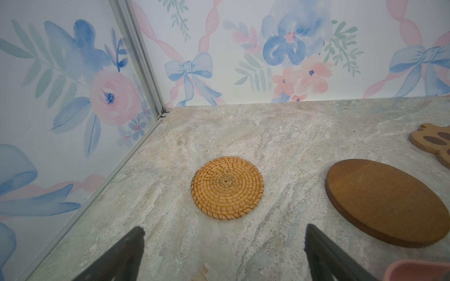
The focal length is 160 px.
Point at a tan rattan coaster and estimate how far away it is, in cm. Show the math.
Pixel: (227, 185)
Edges: (195, 203), (259, 172)
Span in the image = √((259 - 195)² + (203 - 172)²) = 71 px
Physical span ≈ 10.4 cm
Depth = focal length · physical span / span in the image = 160 · 10.4 / 71 = 23.4 cm
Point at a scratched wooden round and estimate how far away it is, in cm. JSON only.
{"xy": [382, 199], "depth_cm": 18.4}
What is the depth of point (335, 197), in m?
0.192
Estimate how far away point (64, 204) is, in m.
0.274
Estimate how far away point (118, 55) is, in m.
0.389
